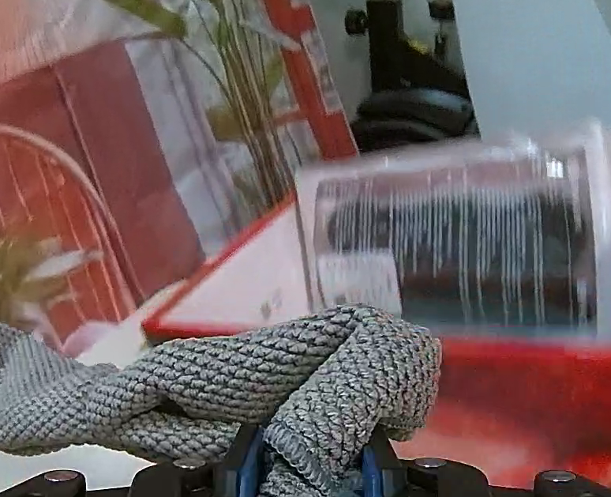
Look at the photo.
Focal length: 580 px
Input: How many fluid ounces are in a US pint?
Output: 16 US fluid ounces
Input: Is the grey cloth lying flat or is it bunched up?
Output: It is bunched up and folded over at the gripper.
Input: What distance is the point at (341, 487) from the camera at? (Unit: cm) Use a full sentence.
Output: The distance between the camera and the point at (341, 487) comes out to 11.6 cm.
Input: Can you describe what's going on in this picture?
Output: A gripper at the bottom of the view has a textured grey cloth at its jaws. Behind it are red and white surfaces and a clear-fronted package with pale vertical stripes. Tall plant stems and some black equipment appear blurrily in the background.
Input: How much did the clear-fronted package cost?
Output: The photo doesn't show a readable price, so I can't tell what it cost.
